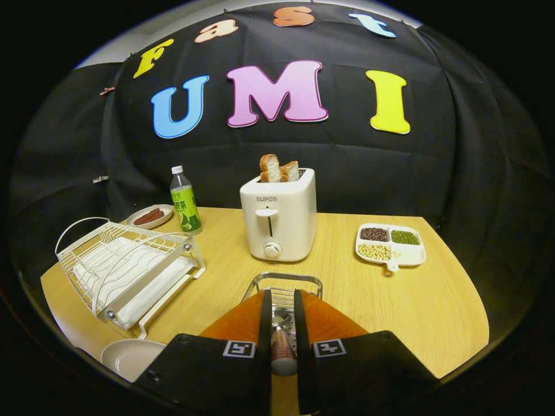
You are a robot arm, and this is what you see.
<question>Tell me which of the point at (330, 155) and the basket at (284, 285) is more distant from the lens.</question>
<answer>The point at (330, 155).</answer>
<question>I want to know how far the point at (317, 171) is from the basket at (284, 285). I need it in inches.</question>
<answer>About 18.2 in.</answer>
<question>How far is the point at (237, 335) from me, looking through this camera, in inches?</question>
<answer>About 2.9 in.</answer>
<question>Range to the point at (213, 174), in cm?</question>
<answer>About 69.7 cm.</answer>
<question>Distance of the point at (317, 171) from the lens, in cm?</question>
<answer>About 62.8 cm.</answer>
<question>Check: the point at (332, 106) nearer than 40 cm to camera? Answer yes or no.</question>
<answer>No.</answer>
